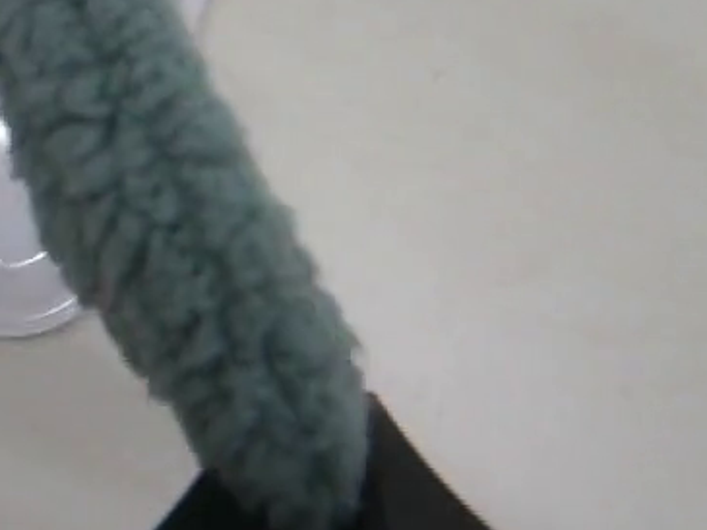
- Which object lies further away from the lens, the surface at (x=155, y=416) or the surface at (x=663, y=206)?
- the surface at (x=663, y=206)
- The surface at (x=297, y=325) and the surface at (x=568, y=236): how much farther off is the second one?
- 23.3 centimeters
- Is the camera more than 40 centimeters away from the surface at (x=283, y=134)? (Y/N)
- N
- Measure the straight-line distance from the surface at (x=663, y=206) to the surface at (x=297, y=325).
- 27.0 centimeters
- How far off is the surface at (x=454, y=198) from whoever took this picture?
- 31.4 centimeters
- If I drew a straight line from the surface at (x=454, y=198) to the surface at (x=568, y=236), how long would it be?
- 4.2 centimeters
